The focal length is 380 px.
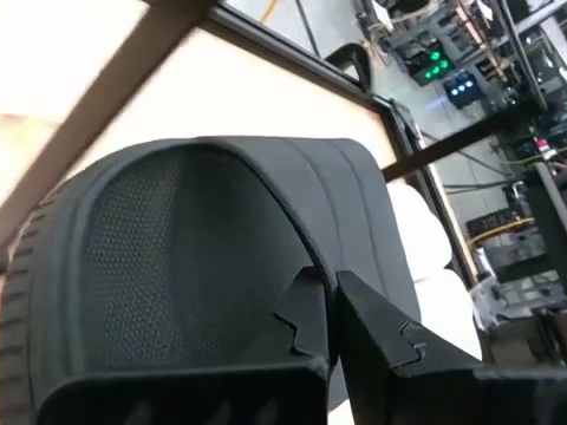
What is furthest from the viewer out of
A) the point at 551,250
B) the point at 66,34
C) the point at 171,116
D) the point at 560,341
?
the point at 551,250

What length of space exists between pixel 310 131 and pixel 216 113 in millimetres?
123

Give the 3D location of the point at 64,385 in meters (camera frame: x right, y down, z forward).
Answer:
(-0.021, 0.016, 0.036)

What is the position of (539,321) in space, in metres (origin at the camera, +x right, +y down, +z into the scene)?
(0.318, 0.136, 0.459)

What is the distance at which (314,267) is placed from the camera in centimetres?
10.4

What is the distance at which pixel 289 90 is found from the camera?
0.390 meters

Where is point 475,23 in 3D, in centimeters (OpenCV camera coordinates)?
(201.9, -199.3, 394.0)

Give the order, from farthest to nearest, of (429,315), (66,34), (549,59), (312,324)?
(549,59), (429,315), (66,34), (312,324)

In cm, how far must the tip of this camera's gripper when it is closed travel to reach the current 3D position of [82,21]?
22.5

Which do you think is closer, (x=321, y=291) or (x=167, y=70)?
(x=321, y=291)

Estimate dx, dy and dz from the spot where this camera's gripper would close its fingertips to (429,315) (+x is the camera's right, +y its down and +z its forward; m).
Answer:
(0.109, 0.067, 0.208)

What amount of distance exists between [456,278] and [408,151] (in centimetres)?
22.0

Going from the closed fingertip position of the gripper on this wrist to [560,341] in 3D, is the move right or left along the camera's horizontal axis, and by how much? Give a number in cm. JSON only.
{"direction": "right", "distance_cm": 31.3}

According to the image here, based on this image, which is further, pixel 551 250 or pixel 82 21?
pixel 551 250

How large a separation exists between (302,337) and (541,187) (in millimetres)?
995

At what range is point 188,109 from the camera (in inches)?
10.58

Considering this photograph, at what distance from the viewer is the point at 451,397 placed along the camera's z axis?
0.042 meters

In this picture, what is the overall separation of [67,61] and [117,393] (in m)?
0.226

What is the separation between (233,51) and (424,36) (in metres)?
4.160

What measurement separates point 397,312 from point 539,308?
0.508m

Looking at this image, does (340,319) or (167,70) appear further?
(167,70)

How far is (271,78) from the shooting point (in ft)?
1.220

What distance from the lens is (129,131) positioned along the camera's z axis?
0.735 feet

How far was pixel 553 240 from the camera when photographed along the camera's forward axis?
31.57 inches

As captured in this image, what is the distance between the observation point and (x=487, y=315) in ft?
1.694

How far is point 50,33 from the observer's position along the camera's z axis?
21.1cm

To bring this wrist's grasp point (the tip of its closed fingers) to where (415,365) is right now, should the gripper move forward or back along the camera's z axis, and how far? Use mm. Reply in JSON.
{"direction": "back", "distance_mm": 51}
